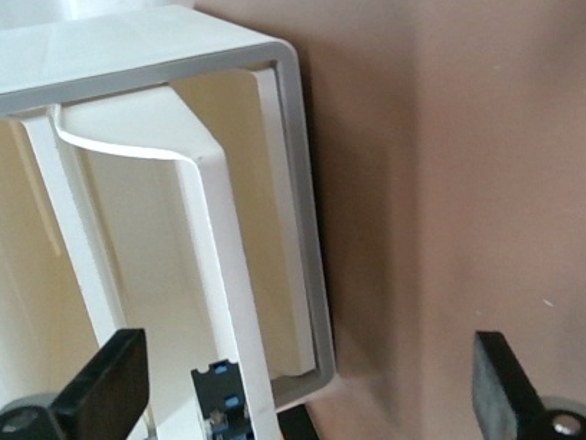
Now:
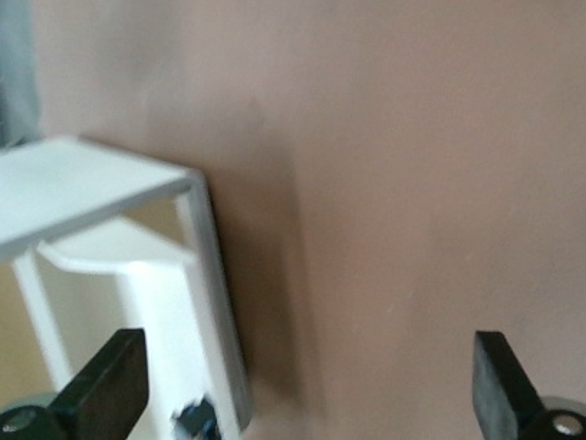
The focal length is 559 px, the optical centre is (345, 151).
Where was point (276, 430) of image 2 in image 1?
[359, 402]
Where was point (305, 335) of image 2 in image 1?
[404, 300]
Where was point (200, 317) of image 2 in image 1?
[225, 249]
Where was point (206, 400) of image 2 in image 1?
[238, 366]
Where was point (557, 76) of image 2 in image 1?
out of view
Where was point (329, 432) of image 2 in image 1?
[422, 439]
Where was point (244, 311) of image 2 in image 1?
[336, 243]
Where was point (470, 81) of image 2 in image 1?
out of view
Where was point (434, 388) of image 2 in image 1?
out of view
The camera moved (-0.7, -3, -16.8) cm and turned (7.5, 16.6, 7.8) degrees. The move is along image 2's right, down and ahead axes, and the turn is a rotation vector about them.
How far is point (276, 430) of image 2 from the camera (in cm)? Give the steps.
In image 1: (359, 402)
Lens distortion: small
Corrected for the turn = (359, 402) rotated by (-7.5, -16.6, -7.8) degrees = (232, 512)
Parallax in y = 512 - 430 = 82 px
Pixels from centre = 512 - 151 = 361 px
Depth = (focal length · move down - pixels from centre · move ahead) / parallax = (559 · (-3) - 361 · (-16.8)) / 82 = (-1677 - (-6064.8)) / 82 = 4387.8 / 82 = 53.5 cm
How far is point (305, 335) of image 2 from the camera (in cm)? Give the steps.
In image 1: (404, 300)
Lens distortion: small
Corrected for the turn = (404, 300) rotated by (-7.5, -16.6, -7.8) degrees = (266, 384)
Parallax in y = 384 - 335 = 49 px
Pixels from centre = 384 - 151 = 233 px
Depth = (focal length · move down - pixels from centre · move ahead) / parallax = (559 · (-3) - 233 · (-16.8)) / 49 = (-1677 - (-3914.4)) / 49 = 2237.4 / 49 = 45.7 cm
